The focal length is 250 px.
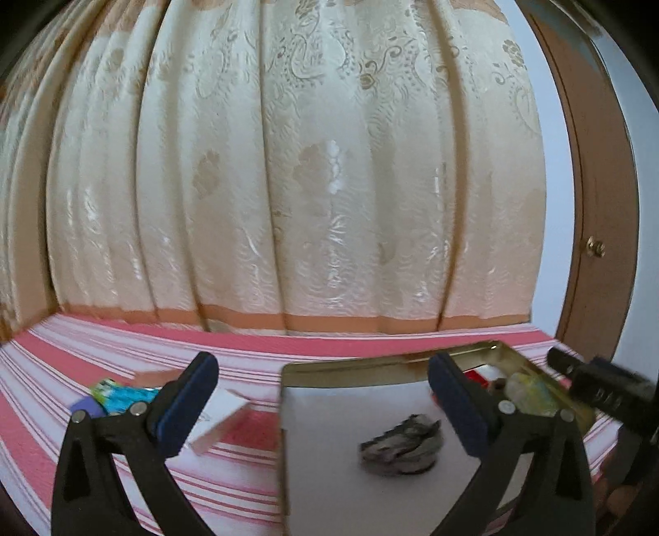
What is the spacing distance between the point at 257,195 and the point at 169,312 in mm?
259

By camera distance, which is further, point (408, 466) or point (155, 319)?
point (155, 319)

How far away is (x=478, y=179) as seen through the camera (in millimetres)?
319

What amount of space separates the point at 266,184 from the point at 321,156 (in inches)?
3.58

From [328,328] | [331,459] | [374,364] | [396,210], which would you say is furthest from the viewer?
[328,328]

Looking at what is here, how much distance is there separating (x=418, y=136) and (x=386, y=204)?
12.4 centimetres

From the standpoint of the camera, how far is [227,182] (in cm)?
33.0

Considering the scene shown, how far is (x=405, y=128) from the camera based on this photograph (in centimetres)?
32.6

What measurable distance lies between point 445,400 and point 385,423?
0.162 meters

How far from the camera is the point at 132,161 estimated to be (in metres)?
0.300

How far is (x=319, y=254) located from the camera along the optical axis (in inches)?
14.89

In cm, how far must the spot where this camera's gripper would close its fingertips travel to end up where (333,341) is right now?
27.4

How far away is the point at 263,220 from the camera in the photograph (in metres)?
0.353

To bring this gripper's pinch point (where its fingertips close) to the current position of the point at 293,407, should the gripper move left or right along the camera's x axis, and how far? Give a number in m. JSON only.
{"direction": "left", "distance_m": 0.030}

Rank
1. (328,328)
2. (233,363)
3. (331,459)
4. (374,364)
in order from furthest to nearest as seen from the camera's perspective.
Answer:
(328,328) > (233,363) > (374,364) > (331,459)

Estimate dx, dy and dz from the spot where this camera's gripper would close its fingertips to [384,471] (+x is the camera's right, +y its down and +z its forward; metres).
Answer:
(0.048, 0.113, 0.020)

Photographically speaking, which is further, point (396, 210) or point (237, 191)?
point (396, 210)

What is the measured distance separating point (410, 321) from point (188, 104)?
568mm

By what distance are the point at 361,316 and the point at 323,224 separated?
16.4 centimetres

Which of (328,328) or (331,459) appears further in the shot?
(328,328)

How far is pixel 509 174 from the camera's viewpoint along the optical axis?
1.062ft

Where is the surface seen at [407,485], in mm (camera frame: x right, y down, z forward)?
(66, 160, 141)

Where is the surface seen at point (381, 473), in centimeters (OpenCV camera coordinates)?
(4.7, 15.3, 15.4)

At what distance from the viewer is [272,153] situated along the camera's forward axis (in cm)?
34.7

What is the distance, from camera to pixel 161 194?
32.0 cm

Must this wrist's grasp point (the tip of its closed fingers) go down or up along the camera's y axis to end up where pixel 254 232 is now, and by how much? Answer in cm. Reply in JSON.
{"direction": "up", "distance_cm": 10.7}

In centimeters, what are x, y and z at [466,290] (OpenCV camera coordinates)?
(25.2, 1.6, 39.1)
